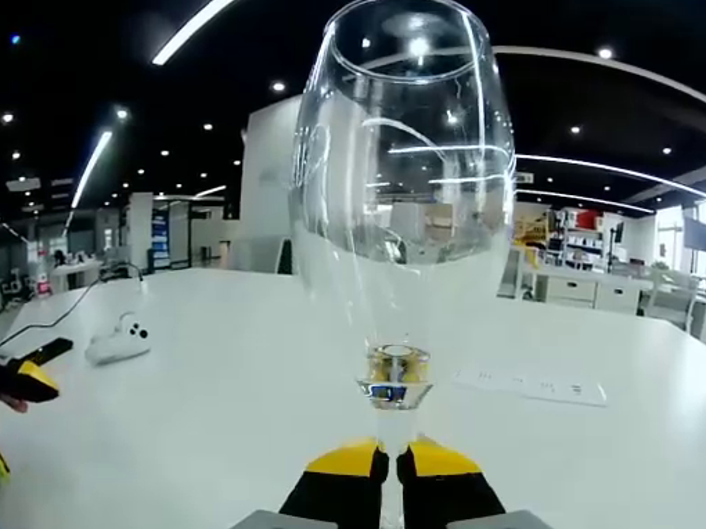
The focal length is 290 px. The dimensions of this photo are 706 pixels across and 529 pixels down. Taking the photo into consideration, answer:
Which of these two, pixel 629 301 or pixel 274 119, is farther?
pixel 274 119

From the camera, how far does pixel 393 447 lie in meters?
0.089

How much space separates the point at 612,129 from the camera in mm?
2457

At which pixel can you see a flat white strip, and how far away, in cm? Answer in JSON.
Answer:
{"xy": [532, 389], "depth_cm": 29.5}

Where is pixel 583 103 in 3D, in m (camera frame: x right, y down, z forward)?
(2.617, -2.081, 2.285)

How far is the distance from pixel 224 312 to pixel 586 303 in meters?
2.340

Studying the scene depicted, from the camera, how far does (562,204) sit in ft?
15.167

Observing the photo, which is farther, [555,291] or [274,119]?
[274,119]

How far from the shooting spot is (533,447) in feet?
0.623

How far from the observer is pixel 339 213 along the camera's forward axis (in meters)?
0.087

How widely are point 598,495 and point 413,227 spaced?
0.826ft

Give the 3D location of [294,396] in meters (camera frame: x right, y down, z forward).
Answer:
(-0.073, 0.153, 0.316)

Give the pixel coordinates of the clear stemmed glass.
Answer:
(403, 183)

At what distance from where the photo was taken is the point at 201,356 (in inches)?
16.54

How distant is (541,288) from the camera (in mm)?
2038

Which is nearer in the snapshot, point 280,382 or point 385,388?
point 385,388

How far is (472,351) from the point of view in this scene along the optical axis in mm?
437

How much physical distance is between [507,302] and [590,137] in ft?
13.763

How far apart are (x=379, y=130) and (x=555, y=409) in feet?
1.113

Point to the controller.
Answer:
[116, 345]
